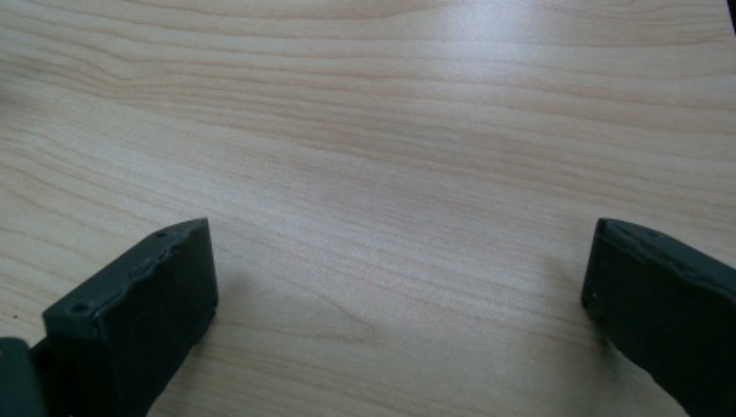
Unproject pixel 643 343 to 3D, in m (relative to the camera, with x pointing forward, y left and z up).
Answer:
(0.069, -0.051, -0.025)

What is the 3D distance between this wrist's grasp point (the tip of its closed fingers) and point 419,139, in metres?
0.03

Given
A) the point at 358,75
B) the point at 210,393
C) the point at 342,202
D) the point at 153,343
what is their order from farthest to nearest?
the point at 358,75
the point at 342,202
the point at 210,393
the point at 153,343

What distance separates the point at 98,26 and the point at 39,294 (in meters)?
0.10

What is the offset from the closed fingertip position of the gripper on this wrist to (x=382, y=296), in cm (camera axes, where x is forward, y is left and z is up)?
(-1.5, 0.5, -1.6)

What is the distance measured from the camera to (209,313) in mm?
89

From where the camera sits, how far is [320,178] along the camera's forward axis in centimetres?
11.3

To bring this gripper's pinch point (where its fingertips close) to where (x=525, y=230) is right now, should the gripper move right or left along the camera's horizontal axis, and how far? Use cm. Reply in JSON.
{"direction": "right", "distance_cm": 3.5}

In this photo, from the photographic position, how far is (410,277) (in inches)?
3.92

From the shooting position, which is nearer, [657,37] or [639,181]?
[639,181]

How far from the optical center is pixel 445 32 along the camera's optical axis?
5.56 inches

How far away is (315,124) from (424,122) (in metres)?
0.04

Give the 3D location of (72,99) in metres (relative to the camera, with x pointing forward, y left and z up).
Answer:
(0.127, 0.100, 0.037)

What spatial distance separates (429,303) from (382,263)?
0.052 feet

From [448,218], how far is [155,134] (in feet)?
0.31

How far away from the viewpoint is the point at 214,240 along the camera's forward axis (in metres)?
0.10

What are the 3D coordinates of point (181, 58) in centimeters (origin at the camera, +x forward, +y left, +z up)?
(13.6, 6.7, 5.4)

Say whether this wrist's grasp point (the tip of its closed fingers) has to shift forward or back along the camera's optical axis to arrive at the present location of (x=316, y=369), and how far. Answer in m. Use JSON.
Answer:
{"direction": "back", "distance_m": 0.023}

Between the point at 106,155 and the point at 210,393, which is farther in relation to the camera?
the point at 106,155

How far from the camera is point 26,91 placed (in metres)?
0.13

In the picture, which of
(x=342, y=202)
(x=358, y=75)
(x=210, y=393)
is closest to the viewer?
(x=210, y=393)

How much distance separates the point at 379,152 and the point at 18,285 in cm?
10.5

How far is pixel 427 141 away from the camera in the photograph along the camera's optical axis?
0.12m

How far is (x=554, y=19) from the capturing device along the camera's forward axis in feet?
0.47

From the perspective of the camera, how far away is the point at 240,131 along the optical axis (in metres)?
0.12

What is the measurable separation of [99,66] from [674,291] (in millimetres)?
175
